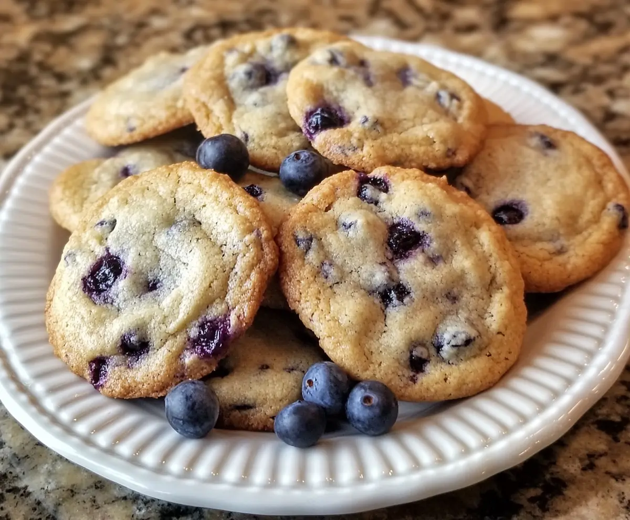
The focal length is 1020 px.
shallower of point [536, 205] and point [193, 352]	Point [193, 352]
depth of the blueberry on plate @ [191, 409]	10.3 in
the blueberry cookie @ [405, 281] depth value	11.2 in
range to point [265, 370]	11.1 in
